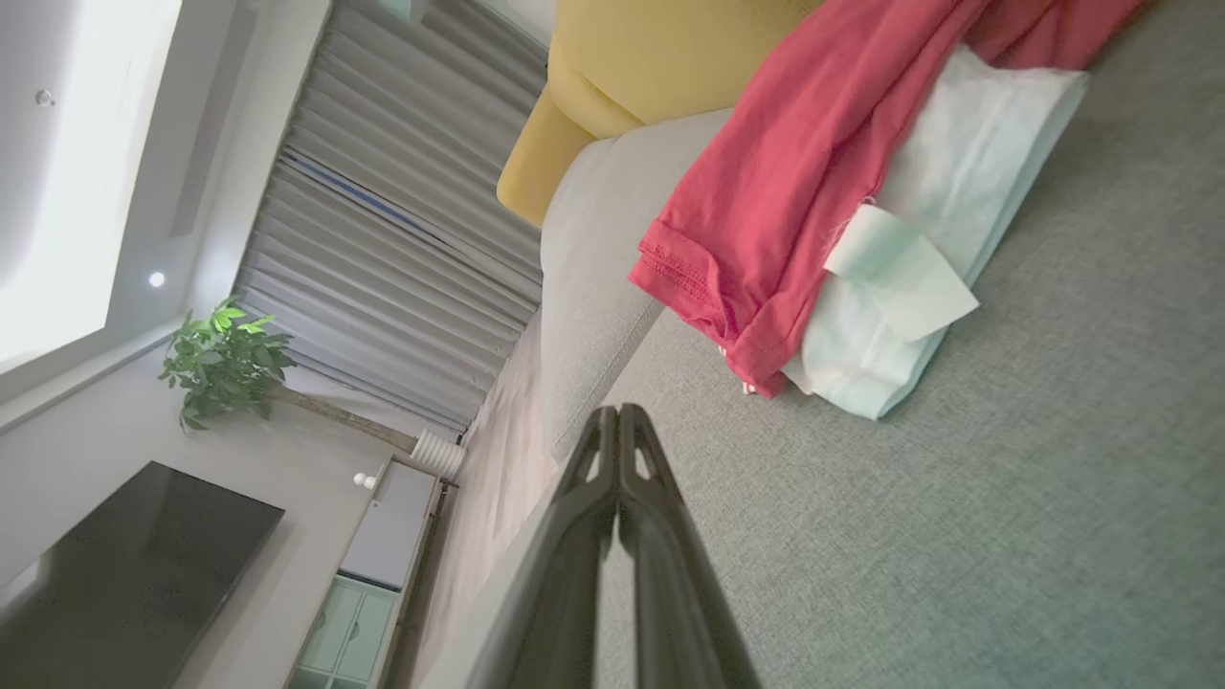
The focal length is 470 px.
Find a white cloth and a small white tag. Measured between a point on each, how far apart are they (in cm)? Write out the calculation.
White cloth: at (968, 161), depth ~ 15.2 cm
Small white tag: at (882, 256), depth ~ 16.4 cm
Gap in the image plane ~ 3.7 cm
Depth gap = 16.4 - 15.2 = 1.2 cm
Distance = sqrt(gap in the image plane**2 + depth gap**2) = sqrt(3.7**2 + 1.2**2) = 3.9 cm
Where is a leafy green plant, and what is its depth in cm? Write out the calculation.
Location: (227, 362)
Edges: (159, 379), (283, 349)
Size in pixels = sqrt((283 - 159)**2 + (379 - 349)**2) = 128 px
Real size ~ 78.5 cm
Depth = focal length * real size / size in pixels = 470 * 78.5 / 128 = 288.2 cm
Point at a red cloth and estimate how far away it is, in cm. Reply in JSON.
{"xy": [738, 242], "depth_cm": 22.0}
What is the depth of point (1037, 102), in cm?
13.6
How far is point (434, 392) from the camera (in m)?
4.021
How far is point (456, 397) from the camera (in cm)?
406.0
